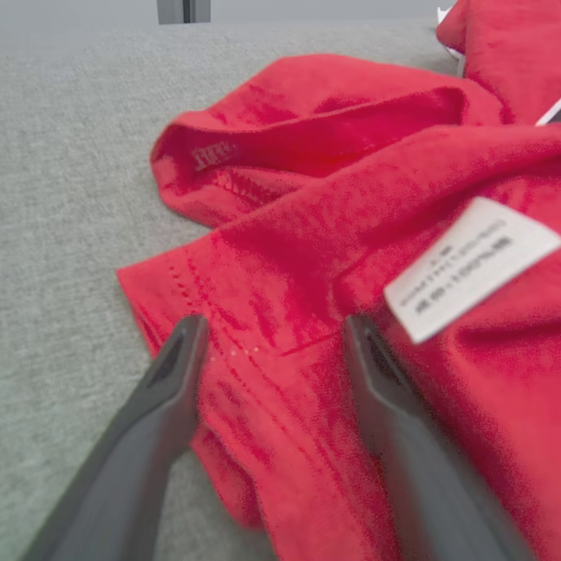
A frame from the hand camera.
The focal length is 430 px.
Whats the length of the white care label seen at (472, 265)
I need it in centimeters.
3.0
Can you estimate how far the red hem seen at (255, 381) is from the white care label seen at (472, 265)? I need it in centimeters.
5.1
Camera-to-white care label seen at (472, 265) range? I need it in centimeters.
7.9
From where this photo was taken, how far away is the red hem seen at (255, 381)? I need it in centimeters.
9.5
